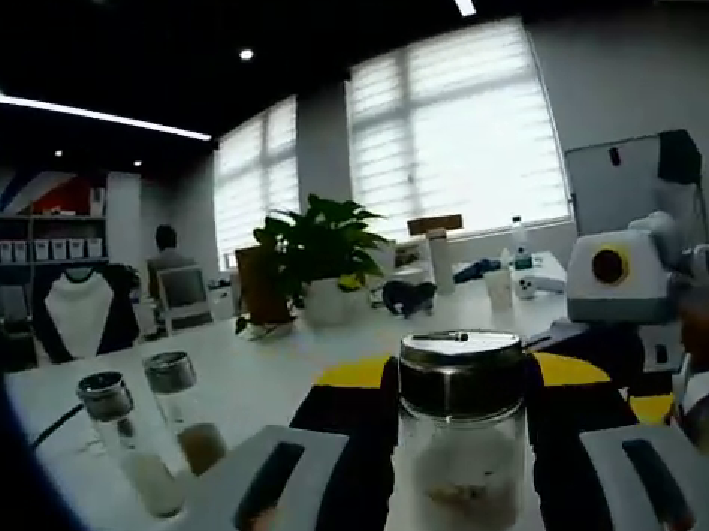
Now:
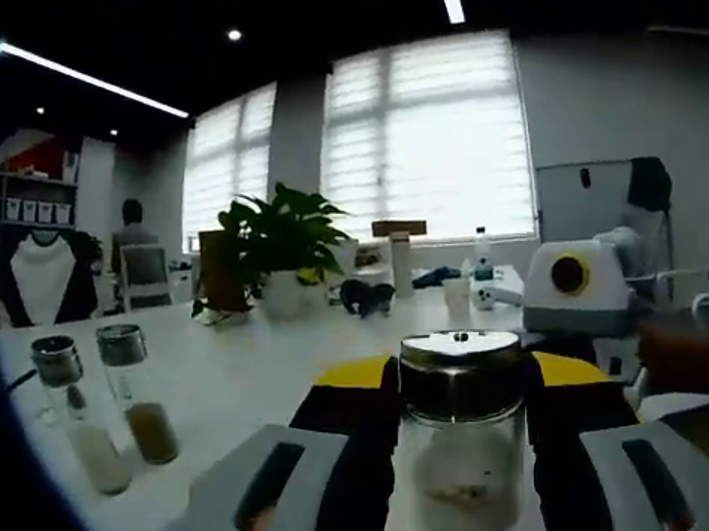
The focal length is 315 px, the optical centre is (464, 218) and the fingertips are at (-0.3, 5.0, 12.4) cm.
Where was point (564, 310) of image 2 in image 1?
[607, 299]
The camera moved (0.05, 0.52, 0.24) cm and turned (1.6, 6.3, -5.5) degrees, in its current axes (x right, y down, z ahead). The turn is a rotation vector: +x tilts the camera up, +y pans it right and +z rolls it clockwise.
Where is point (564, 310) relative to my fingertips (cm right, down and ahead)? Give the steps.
In image 1: (607, 299)
Lens distortion: too large to triangulate
Estimated depth ≈ 18.6 cm
Right of the camera ≈ 6.3 cm
Down from the camera ≈ 5.8 cm
Offset = (right, down, depth) - fingertips = (6.3, 5.8, 18.6) - (-0.3, 5.0, 12.4) = (6.6, 0.8, 6.2) cm
Would the fingertips close on that exact spot? no
